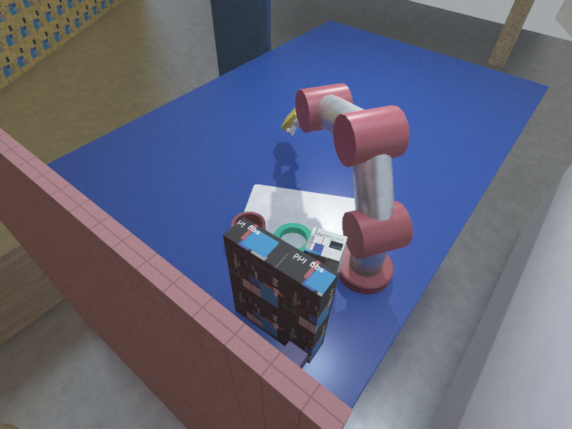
In this picture, how far from the camera is the surface at (369, 265)?

approximately 864 mm

Find which of the surface at (302, 231) and the box @ (279, 287) lies farther from the camera.

the surface at (302, 231)

Give me the depth of the surface at (224, 276).

approximately 934 mm

I'd like to know the distance between the box @ (279, 287) and the surface at (422, 144).

approximately 934 mm

Give the depth of the surface at (452, 168) relative to the camera.

approximately 1244 mm

What's the distance from my viewpoint to the surface at (210, 184)?

approximately 1163 mm

